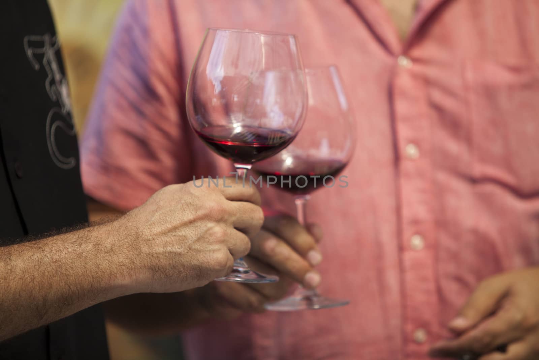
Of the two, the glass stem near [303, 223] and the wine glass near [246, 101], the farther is the glass stem.
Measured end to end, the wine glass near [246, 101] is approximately 193 mm.
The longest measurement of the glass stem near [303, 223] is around 94 mm.
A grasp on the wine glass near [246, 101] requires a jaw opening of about 91 mm.
